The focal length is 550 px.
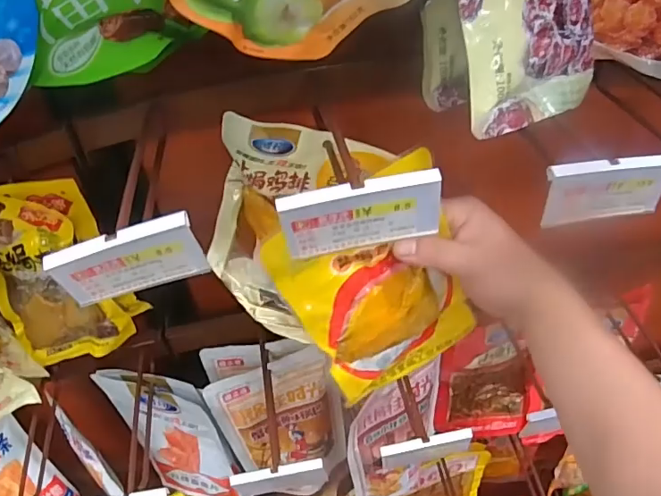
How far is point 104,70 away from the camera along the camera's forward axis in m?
0.30

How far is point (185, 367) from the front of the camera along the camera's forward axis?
0.62m

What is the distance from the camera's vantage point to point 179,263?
0.29 m

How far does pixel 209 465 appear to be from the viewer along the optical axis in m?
0.66

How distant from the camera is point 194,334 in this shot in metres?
0.62

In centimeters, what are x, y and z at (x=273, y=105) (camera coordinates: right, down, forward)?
(-4.7, -12.2, 45.8)

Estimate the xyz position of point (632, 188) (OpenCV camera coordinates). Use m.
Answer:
(0.176, -0.043, 0.293)

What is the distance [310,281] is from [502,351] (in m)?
0.36

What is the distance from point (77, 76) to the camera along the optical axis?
0.30 meters

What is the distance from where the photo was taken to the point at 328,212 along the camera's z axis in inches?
10.81

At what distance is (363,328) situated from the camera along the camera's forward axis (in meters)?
0.41

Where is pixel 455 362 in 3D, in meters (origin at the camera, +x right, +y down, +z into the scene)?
(0.150, 0.133, 0.637)

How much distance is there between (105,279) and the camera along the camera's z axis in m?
0.28
